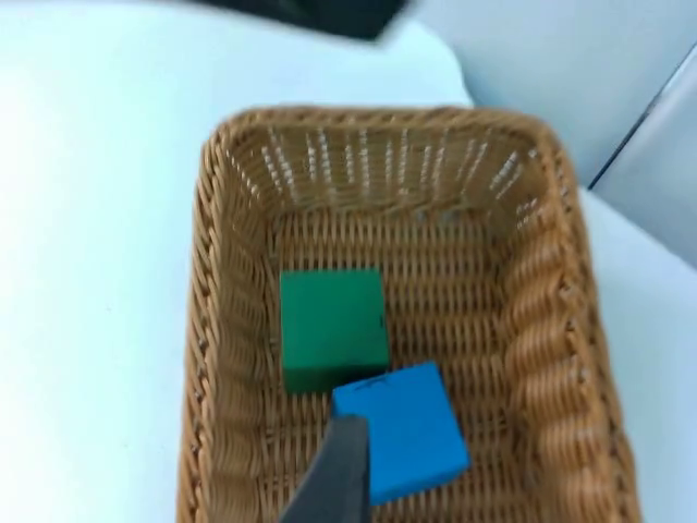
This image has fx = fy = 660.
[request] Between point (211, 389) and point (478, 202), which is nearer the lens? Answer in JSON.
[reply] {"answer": "point (211, 389)"}
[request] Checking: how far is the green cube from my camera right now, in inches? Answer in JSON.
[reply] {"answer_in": 12.3}
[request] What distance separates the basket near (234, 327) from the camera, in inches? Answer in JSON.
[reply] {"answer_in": 13.0}
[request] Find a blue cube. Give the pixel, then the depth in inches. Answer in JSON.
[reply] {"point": [408, 430], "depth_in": 11.7}
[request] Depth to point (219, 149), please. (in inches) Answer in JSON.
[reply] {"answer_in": 13.3}
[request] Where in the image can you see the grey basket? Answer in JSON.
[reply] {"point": null}
